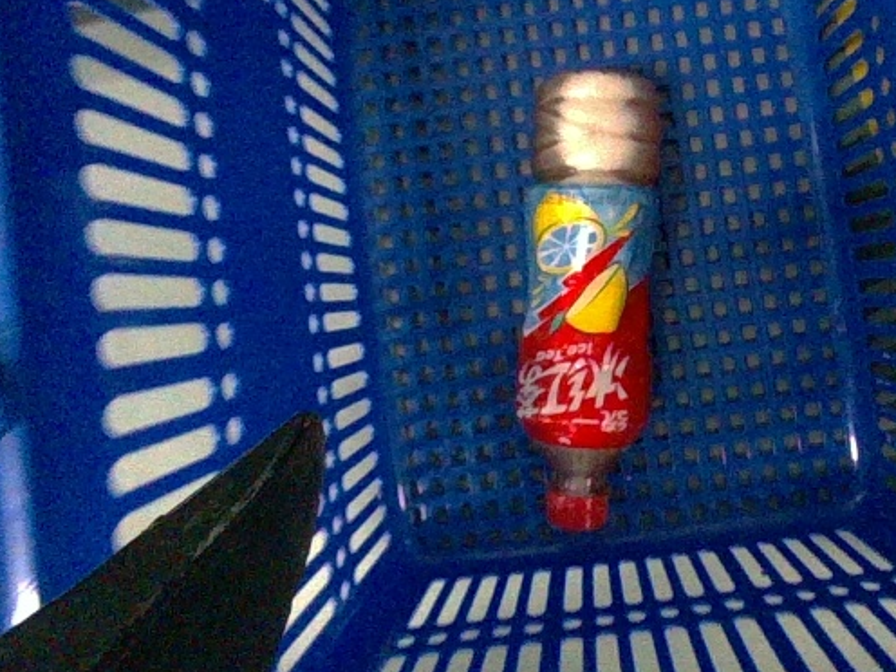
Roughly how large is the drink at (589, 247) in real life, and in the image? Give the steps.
Actual span ≈ 21.6 cm
Edge pixels: (577, 530), (598, 72)
Span in the image = √((598 − 577)² + (530 − 72)²) = 458 px
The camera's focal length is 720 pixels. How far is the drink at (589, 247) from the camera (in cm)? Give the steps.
Depth = focal length × actual span / span in the image = 720 × 21.6 / 458 = 34.0 cm
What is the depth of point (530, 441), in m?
0.377
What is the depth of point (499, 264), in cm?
38.4
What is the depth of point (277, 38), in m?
0.318
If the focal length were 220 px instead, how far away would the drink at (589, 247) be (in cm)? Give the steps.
Depth = focal length × actual span / span in the image = 220 × 21.6 / 458 = 10.4 cm
